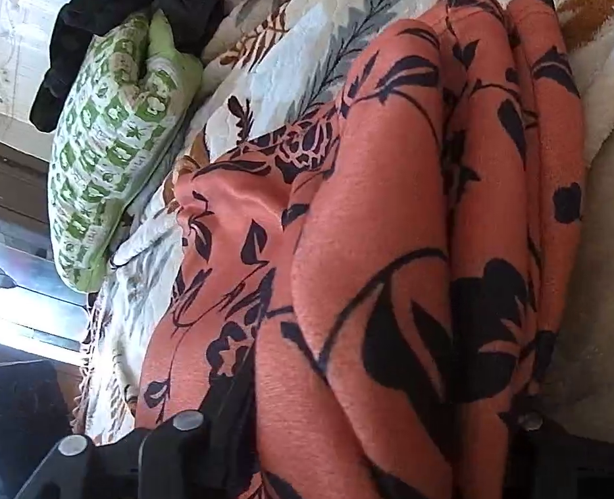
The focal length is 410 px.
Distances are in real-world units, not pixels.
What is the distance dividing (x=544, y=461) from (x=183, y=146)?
1.756ft

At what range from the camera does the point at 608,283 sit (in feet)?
0.284

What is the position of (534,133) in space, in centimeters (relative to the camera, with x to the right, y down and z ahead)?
(5.9, -3.0, 9.1)

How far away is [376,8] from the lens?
230mm

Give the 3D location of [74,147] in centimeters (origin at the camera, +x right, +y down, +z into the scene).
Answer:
(-35.4, -14.6, 52.1)

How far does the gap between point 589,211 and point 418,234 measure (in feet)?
0.221

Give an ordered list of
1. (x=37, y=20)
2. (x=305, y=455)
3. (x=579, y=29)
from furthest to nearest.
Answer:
1. (x=37, y=20)
2. (x=579, y=29)
3. (x=305, y=455)

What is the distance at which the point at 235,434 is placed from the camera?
7.9 cm

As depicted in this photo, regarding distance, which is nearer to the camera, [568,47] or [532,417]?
[532,417]

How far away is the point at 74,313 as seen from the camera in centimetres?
108.1

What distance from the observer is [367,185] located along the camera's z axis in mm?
73

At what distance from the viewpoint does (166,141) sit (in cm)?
51.4

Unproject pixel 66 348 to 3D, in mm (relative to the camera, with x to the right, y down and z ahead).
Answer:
(-721, 295, 1027)

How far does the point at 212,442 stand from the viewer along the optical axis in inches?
3.05

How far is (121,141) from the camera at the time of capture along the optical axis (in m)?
0.485

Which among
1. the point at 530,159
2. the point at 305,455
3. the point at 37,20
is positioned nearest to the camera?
the point at 305,455

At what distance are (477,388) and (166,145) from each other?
0.533 meters

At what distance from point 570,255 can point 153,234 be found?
44.9cm

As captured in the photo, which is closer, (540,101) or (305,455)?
(305,455)

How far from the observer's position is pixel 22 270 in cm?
100.8

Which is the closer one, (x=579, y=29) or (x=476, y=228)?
(x=476, y=228)

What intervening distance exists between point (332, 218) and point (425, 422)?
0.040m

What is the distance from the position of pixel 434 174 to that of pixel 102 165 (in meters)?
0.547
